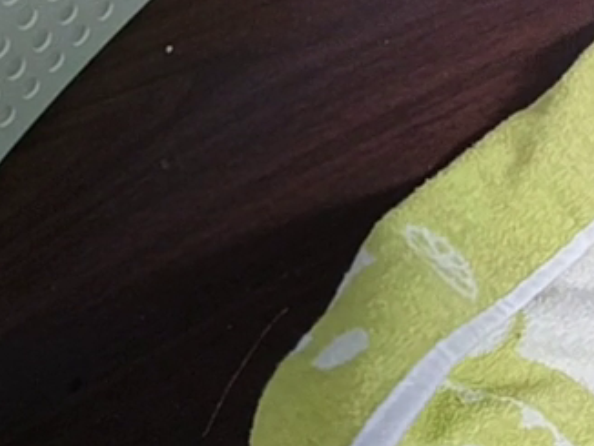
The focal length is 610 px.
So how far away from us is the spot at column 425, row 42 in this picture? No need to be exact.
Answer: 10 inches
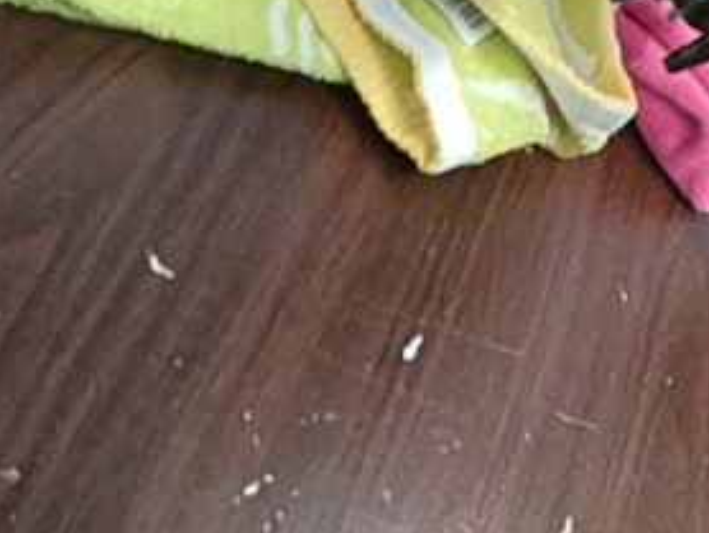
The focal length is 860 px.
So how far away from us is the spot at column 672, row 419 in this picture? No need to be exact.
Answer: 10 inches
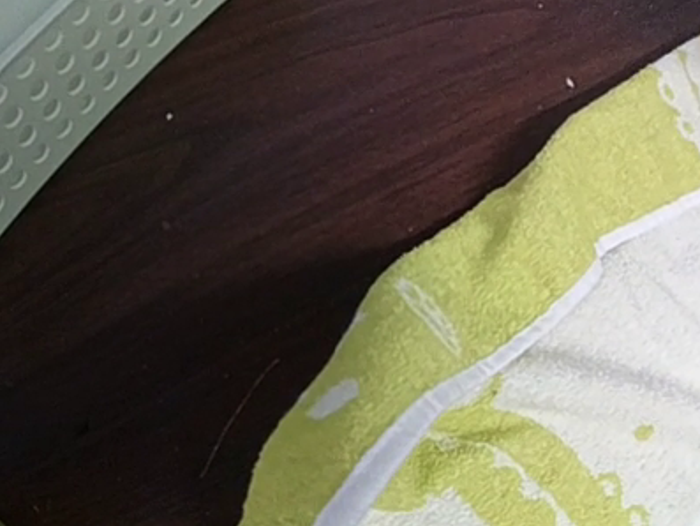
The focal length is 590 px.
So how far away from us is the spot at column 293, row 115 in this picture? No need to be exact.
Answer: 10 inches
